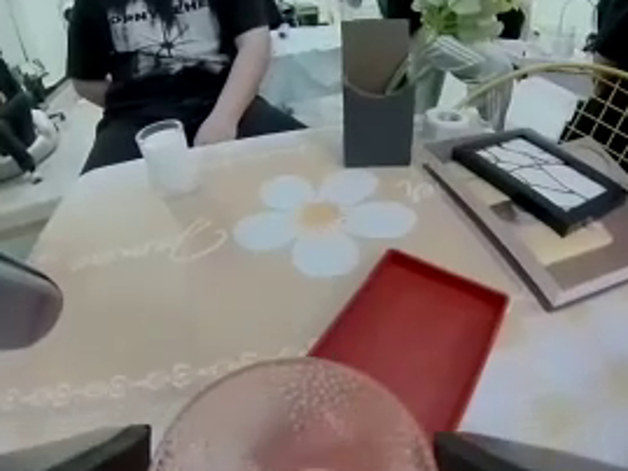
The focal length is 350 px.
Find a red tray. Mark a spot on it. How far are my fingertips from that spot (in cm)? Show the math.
Where the fingertips would meet: at (272, 419), depth ≈ 10.7 cm
Red tray: at (409, 332), depth ≈ 24.1 cm
Ahead = object depth − fingertip depth = 24.1 − 10.7 = 13.4 cm
Right of the fingertips ≈ 8.9 cm
Down from the fingertips ≈ 0.3 cm
Total distance = √(ahead² + right² + down²) = √(13.4² + 8.9² + 0.3²) = 16.1 cm
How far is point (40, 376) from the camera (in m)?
0.240
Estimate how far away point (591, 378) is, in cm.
19.5
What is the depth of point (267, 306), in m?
0.275
